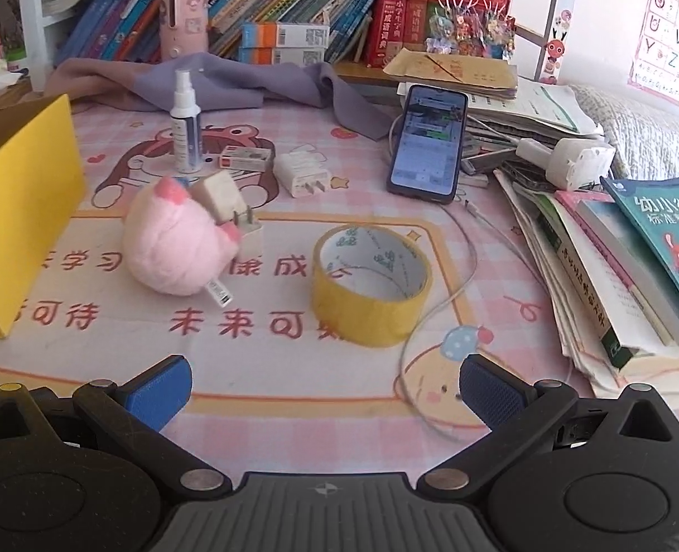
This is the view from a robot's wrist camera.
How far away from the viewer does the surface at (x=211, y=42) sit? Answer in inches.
That's 25.3 in.

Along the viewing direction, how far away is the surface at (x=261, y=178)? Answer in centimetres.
Somewhere near 44.0 cm.

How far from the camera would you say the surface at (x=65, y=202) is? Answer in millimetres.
That's 345 mm.

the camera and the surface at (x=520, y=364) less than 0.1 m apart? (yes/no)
no

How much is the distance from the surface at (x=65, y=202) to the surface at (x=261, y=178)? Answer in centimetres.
Straight line: 21.3 cm.

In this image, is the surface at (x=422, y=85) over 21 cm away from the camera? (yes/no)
yes

